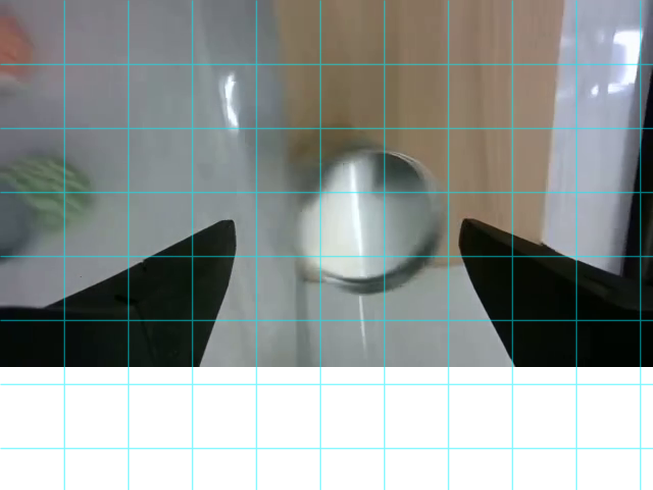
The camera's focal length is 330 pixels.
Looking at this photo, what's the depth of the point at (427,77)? 233 mm
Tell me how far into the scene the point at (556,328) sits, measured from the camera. 69 mm
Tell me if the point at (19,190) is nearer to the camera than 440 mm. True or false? True
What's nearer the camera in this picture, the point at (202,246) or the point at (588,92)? The point at (202,246)
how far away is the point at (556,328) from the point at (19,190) 310 mm
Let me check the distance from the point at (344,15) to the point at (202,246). 190 mm
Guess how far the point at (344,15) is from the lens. 219 mm
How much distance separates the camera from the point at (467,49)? 230 mm
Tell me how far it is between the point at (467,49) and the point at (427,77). 34 mm
